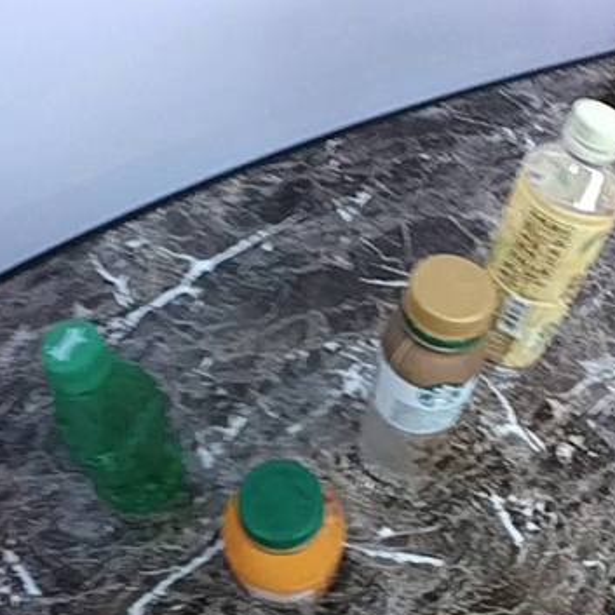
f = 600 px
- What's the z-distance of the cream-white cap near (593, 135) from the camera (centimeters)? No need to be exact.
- 26 cm
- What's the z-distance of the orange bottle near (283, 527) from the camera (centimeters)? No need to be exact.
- 25 cm
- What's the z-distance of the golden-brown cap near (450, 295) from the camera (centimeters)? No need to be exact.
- 25 cm
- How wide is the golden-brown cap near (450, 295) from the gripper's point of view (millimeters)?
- 38 mm
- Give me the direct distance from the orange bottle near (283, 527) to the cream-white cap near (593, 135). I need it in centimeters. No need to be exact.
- 24 cm
